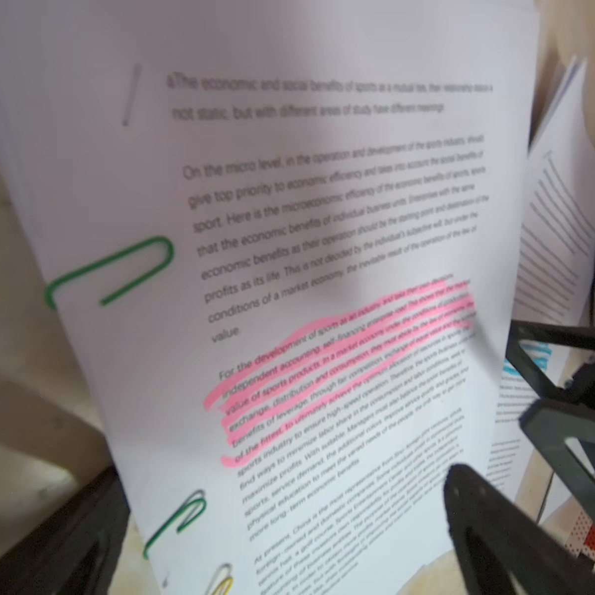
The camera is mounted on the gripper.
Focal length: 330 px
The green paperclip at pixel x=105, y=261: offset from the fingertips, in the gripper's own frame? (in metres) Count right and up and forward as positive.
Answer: [-0.044, 0.057, 0.015]
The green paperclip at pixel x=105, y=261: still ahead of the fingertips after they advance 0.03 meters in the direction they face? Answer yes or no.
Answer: No
